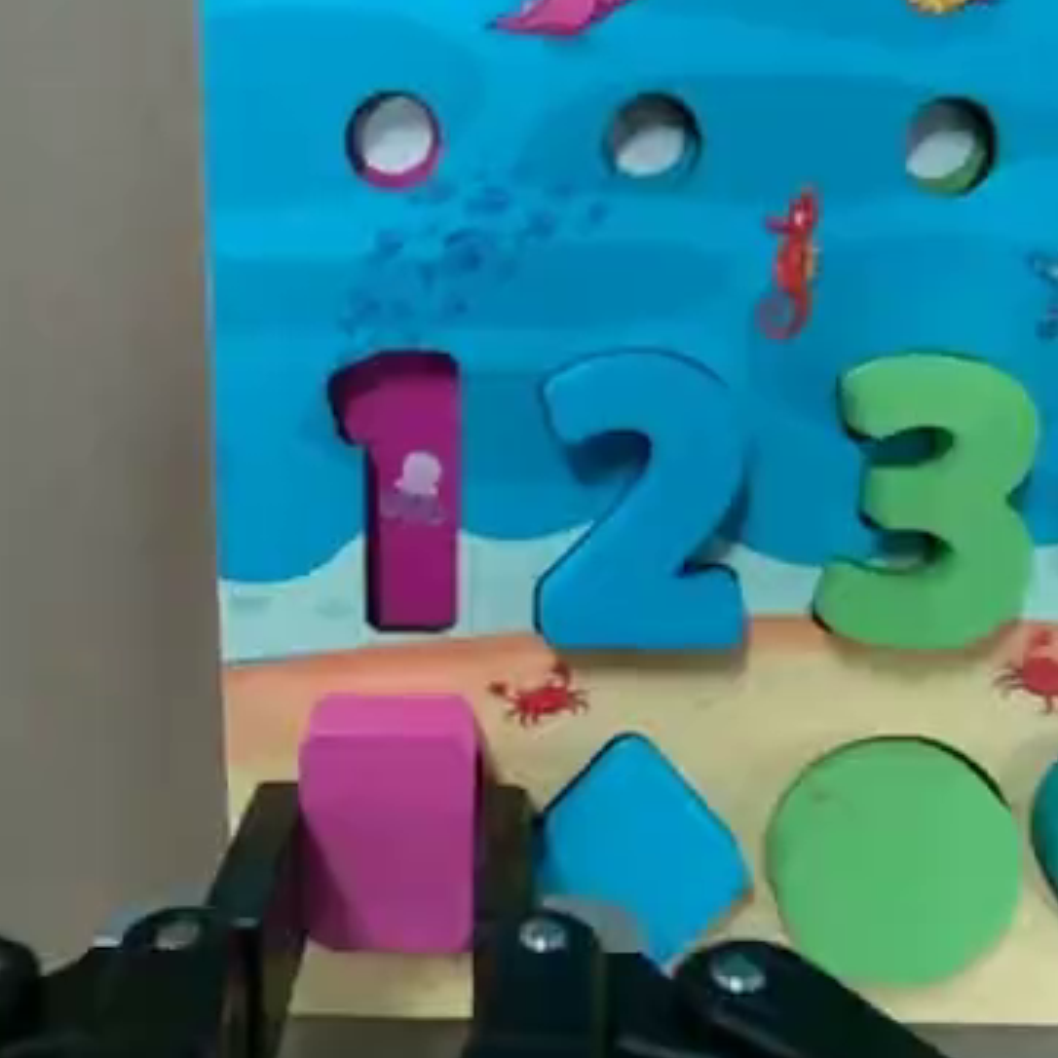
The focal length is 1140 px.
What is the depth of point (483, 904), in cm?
11.7
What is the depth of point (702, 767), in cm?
15.8
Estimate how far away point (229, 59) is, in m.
0.14
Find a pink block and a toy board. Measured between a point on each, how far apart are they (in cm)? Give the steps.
Pink block: at (387, 761), depth: about 14.6 cm
Toy board: at (796, 258), depth: about 14.4 cm
Difference across the image: about 8.3 cm
Depth difference = 14.6 - 14.4 = 0.2 cm
Straight-line distance = sqrt(difference across the image^2 + depth difference^2) = sqrt(8.3^2 + 0.2^2) = 8.3 cm
